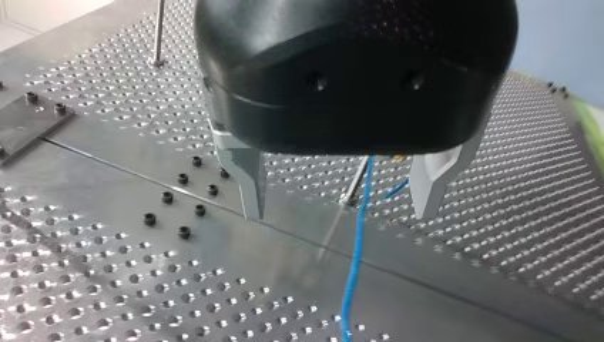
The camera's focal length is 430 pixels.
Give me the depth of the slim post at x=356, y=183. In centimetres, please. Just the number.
44
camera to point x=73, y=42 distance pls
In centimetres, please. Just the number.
54
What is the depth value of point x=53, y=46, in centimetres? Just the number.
52
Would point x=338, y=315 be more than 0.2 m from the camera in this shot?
yes
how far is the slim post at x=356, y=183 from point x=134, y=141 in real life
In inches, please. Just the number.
9
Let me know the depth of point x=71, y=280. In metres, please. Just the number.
0.30
